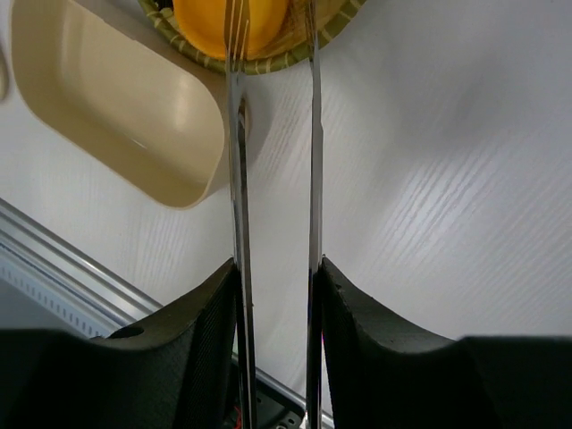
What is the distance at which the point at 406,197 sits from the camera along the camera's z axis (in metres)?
0.236

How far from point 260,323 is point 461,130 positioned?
24.0cm

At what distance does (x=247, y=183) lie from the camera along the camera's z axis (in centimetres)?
27.9

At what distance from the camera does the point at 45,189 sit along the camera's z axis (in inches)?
14.94

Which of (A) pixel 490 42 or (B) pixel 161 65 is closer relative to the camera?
(A) pixel 490 42

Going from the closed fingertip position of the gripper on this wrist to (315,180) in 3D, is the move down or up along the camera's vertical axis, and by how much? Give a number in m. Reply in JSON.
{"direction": "up", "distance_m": 0.047}

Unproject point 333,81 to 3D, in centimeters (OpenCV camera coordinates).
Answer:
(3.1, -8.7, 22.3)

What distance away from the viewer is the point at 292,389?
14.14 inches

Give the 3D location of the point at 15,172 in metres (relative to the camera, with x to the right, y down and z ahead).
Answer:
(-0.302, -0.050, 0.387)

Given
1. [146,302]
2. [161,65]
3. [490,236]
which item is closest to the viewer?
[490,236]

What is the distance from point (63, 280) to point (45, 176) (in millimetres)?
140

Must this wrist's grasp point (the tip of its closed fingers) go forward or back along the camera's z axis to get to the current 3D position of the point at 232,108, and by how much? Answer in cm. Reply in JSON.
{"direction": "forward", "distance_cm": 8.1}

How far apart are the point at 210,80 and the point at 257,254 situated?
14.7 centimetres

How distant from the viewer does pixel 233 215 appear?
0.291 metres

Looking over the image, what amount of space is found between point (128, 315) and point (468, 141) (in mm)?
394

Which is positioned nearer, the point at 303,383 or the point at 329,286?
the point at 329,286

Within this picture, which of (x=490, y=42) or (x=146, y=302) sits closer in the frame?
(x=490, y=42)

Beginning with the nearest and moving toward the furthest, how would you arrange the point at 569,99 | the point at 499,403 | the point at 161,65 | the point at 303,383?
1. the point at 499,403
2. the point at 569,99
3. the point at 161,65
4. the point at 303,383

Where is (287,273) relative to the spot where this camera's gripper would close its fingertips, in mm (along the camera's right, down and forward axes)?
(5, 28, 151)

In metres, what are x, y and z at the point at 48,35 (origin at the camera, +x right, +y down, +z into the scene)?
(-0.186, -0.143, 0.272)

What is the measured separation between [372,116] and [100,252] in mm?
325

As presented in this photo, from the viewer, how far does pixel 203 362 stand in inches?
3.07

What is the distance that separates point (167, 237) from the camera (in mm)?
338

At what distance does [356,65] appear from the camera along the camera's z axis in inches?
8.44

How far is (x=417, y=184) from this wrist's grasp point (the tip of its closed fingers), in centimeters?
12.8

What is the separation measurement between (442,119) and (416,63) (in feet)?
0.119

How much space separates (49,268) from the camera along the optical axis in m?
0.436
